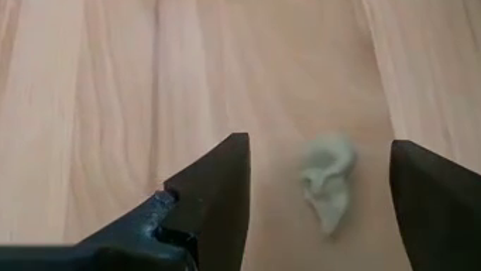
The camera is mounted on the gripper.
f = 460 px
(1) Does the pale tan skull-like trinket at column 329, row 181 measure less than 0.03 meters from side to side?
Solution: Yes
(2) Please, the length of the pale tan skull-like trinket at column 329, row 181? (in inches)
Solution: That's around 0.9 inches.
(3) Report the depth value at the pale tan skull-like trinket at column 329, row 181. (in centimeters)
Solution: The camera is 12.1 centimeters from the pale tan skull-like trinket at column 329, row 181.
